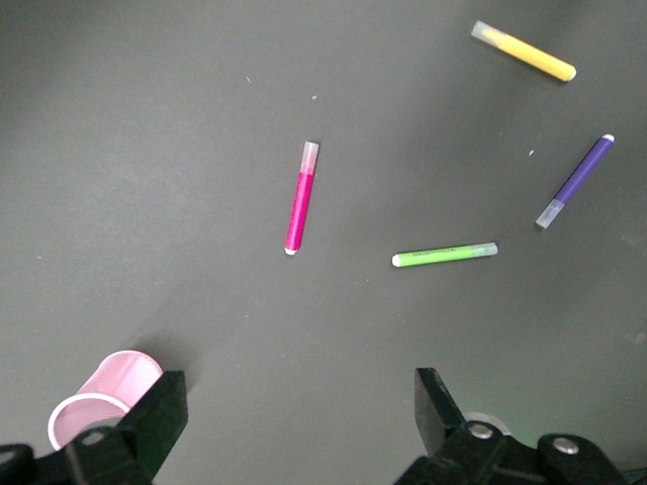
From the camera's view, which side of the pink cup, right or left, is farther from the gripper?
Left
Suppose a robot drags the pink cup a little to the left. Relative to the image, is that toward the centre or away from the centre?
Away from the centre
